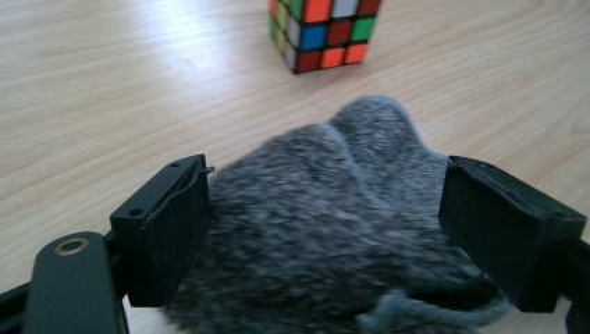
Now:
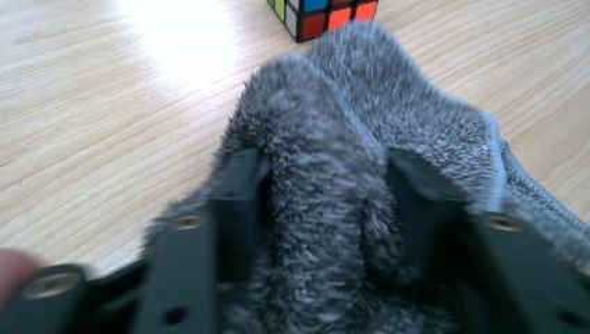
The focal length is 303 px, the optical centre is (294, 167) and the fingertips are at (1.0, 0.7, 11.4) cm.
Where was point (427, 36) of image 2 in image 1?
[411, 77]
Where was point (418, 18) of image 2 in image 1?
[404, 60]
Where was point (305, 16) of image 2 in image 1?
[303, 52]
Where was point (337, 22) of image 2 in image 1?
[331, 60]
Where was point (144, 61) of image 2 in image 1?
[154, 82]
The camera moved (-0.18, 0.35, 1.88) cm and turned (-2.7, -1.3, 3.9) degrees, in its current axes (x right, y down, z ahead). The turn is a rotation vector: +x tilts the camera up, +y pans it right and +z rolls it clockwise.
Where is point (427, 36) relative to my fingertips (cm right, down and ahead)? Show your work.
Match in image 1: (411, 77)
Lens distortion: small
Corrected for the turn = (411, 77) rotated by (2.7, 1.3, -3.9) degrees = (414, 52)
Shift in y = 52 - 36 = 16 px
Pixels from centre = 52 - 167 = -115 px
Depth = (focal length * move down - pixels from centre * move ahead) / shift = (303 * 0.35 - (-115) * 1.88) / 16 = (106.05 - (-216.2)) / 16 = 322.25 / 16 = 20.1 cm
Right of the camera = (x - centre x) * depth / focal length = (427 - 294) * 20.1 / 303 = 8.8 cm
Down from the camera = (y - centre y) * depth / focal length = (36 - 167) * 20.1 / 303 = -8.7 cm
From the fingertips = (right, down, depth) - fingertips = (8.8, -8.7, 20.1) - (1.0, 0.7, 11.4) = (7.8, -9.4, 8.7) cm
Between the fingers? no
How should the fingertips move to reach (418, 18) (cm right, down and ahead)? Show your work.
Match in image 1: (404, 60)
Lens distortion: small
Corrected for the turn = (404, 60) rotated by (2.7, 1.3, -3.9) degrees = (406, 35)
Shift in y = 35 - 18 = 17 px
Pixels from centre = 35 - 167 = -132 px
Depth = (focal length * move down - pixels from centre * move ahead) / shift = (303 * 0.35 - (-132) * 1.88) / 17 = (106.05 - (-248.16)) / 17 = 354.21 / 17 = 20.8 cm
Right of the camera = (x - centre x) * depth / focal length = (418 - 294) * 20.8 / 303 = 8.5 cm
Down from the camera = (y - centre y) * depth / focal length = (18 - 167) * 20.8 / 303 = -10.2 cm
From the fingertips = (right, down, depth) - fingertips = (8.5, -10.2, 20.8) - (1.0, 0.7, 11.4) = (7.5, -10.9, 9.4) cm
Between the fingers? no
